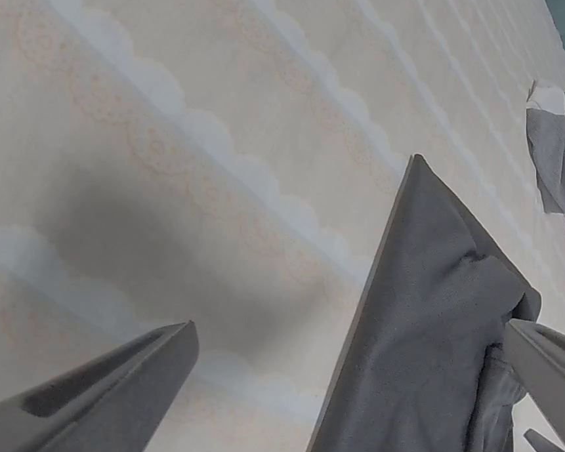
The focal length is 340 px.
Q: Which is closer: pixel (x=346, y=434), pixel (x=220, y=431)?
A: pixel (x=220, y=431)
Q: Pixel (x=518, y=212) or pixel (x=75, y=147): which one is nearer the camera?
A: pixel (x=75, y=147)
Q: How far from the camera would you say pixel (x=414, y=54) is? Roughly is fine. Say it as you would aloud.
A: two hundred thirty-one millimetres
